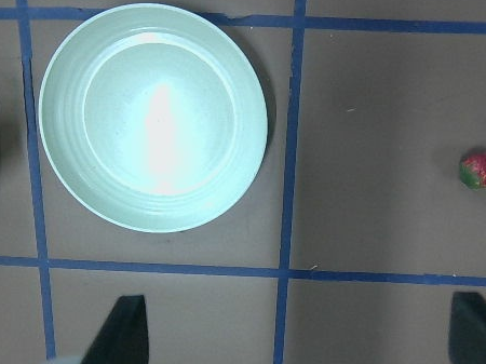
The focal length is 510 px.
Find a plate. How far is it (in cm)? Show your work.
Position in the image: (152, 112)
Edges: (39, 118), (266, 118)
Size in the image = 266 - 39 = 227 px
Real size ~ 19.4 cm
Depth = focal length * real size / size in the image = 510 * 19.4 / 227 = 43.6 cm
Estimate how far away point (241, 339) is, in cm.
51.9
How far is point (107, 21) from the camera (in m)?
0.41
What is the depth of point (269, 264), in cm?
49.4
